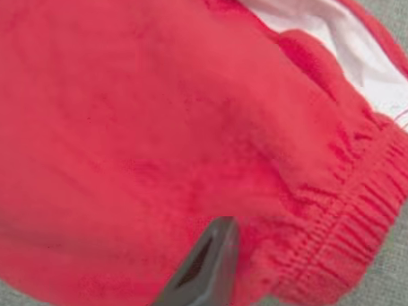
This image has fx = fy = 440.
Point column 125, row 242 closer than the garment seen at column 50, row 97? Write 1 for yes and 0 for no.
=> 1
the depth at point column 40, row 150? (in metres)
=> Looks like 0.154 metres.
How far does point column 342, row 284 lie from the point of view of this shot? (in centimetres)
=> Its depth is about 11.4 centimetres.
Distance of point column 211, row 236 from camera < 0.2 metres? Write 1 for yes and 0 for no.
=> 1
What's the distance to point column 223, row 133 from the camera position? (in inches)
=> Roughly 5.3 inches.
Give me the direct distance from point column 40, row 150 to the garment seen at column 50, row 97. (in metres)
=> I get 0.019 metres.
